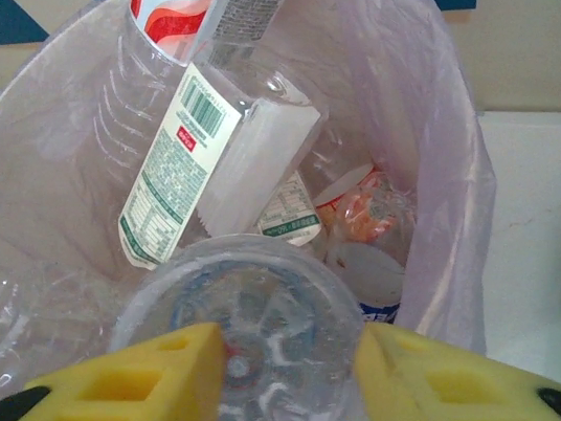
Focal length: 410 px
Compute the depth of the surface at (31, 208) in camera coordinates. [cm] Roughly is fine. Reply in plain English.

I'd estimate 25 cm.

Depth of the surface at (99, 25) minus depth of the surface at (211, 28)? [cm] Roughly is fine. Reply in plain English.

The surface at (99, 25) is farther by 4 cm.

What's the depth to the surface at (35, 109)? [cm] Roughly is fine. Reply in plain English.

It's 24 cm away.

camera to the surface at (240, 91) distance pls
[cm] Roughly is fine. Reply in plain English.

Depth: 17 cm.

